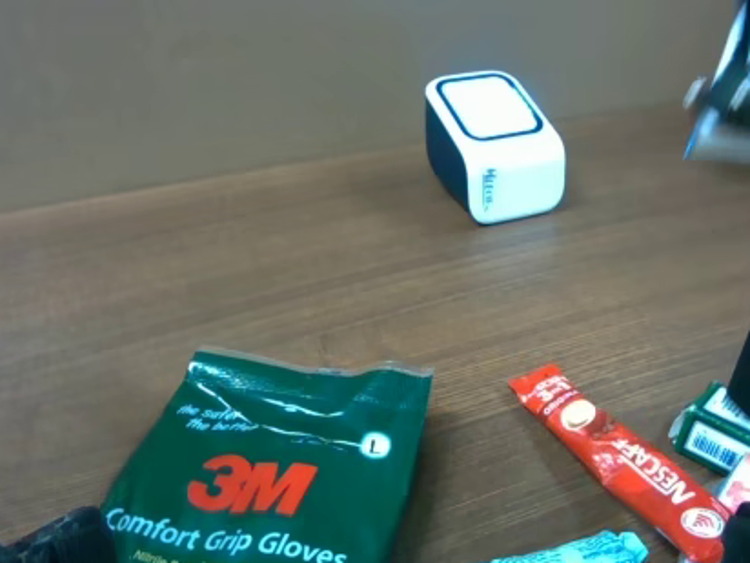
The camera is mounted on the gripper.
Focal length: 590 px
1. In the real world, how wide is the small white box, in inches? Roughly is fine. Tell me briefly.
Close to 4 inches.
2. Which of the green packet at pixel x=257, y=500 or the small white box is the shorter distance from the camera? Tell me briefly.
It looks like the green packet is nearer.
